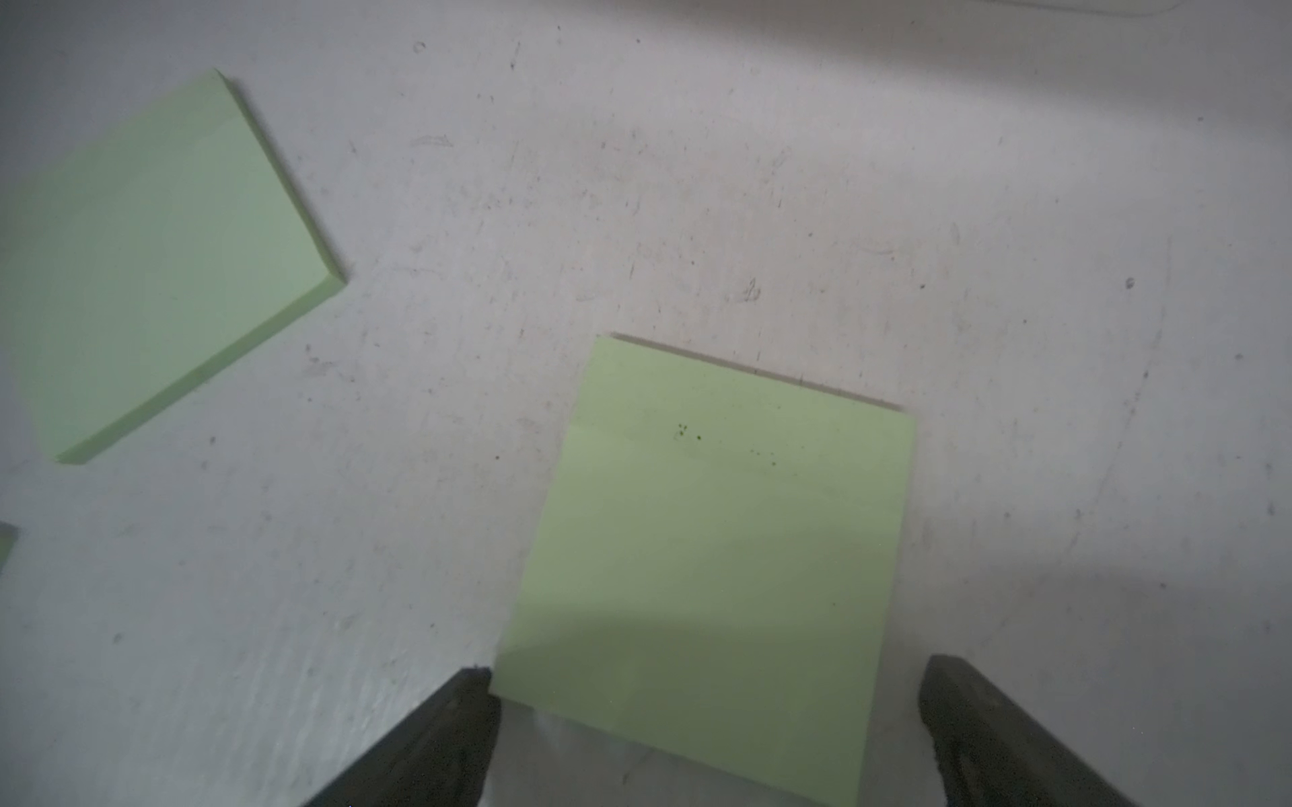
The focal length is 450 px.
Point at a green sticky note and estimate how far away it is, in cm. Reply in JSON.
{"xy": [693, 634], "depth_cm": 9.9}
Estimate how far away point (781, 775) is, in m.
0.091
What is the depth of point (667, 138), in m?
0.125
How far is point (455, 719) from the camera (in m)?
0.079
